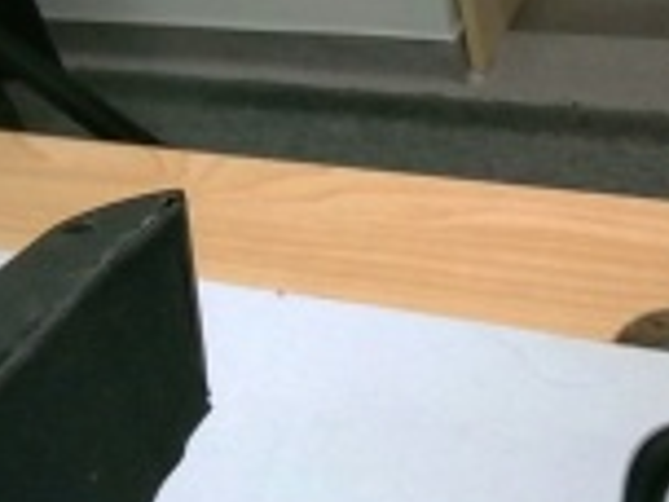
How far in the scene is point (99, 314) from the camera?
0.075 meters

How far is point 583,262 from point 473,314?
0.049m

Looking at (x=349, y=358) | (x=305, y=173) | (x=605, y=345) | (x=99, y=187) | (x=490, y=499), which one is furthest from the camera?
(x=99, y=187)

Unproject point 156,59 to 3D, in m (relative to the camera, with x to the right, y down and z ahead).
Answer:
(-0.317, -0.356, 1.842)

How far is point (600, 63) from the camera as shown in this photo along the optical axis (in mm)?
1529

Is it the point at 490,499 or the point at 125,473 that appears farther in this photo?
the point at 490,499

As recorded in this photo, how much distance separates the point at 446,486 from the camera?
0.295 meters

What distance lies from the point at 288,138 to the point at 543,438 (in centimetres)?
131.8

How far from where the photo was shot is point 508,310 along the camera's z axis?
14.43 inches

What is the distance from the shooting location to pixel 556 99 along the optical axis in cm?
149.1

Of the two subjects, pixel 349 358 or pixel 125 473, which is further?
pixel 349 358

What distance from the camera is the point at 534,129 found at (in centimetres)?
145.2

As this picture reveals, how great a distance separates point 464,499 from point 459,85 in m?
1.350

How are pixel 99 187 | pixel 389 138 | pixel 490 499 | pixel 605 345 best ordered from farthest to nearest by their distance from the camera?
pixel 389 138
pixel 99 187
pixel 605 345
pixel 490 499

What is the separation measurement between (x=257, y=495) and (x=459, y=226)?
148mm

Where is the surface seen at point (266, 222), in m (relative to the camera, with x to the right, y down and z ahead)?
(-0.028, -0.013, 0.441)

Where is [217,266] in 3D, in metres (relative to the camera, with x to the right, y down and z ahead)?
(-0.047, 0.006, 0.428)

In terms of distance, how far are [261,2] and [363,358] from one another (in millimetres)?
1397

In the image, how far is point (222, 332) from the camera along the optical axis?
368 mm

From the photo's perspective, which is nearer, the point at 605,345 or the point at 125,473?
the point at 125,473

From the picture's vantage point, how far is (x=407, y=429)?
0.316 meters

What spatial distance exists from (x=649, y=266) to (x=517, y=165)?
105.8cm

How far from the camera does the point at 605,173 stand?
1342 millimetres
